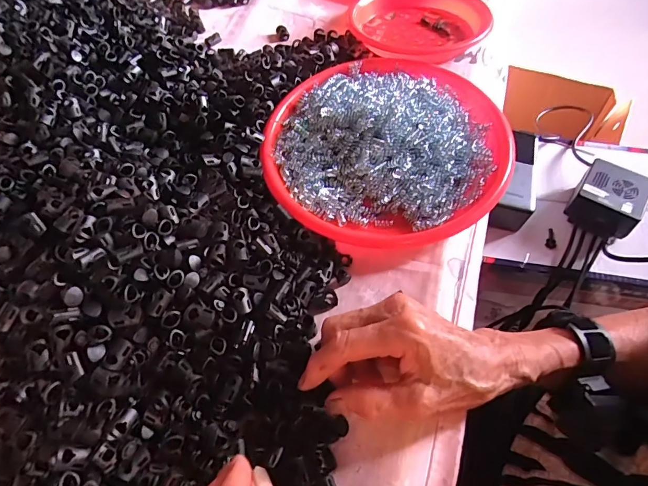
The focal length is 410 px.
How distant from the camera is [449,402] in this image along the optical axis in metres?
0.25

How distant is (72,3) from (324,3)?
0.30 metres

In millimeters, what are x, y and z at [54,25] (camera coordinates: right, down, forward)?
(-294, -238, 463)

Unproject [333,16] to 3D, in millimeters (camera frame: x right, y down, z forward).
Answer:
(13, -295, 535)

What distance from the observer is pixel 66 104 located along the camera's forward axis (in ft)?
1.36

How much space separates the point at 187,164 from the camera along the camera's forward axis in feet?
1.33

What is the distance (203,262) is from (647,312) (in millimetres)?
374

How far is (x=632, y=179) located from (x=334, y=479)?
0.49m

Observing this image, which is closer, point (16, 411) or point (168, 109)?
point (16, 411)

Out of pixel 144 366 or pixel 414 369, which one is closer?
pixel 414 369

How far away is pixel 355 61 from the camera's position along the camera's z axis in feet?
1.47

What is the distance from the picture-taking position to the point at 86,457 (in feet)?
0.85

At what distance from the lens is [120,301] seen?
28.4 cm

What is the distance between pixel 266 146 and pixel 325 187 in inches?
2.93

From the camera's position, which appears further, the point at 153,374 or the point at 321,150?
the point at 321,150

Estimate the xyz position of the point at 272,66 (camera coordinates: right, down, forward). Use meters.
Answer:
(-0.055, -0.192, 0.450)

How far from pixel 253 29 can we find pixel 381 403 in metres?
0.48

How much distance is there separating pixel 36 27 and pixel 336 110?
1.122 feet

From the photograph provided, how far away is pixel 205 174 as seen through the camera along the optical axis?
37.0cm

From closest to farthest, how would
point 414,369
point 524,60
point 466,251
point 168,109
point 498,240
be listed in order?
point 414,369, point 466,251, point 168,109, point 498,240, point 524,60

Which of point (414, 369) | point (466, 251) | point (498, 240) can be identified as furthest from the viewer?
point (498, 240)

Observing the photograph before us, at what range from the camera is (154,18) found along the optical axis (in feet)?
1.70

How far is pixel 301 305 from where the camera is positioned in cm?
32.0
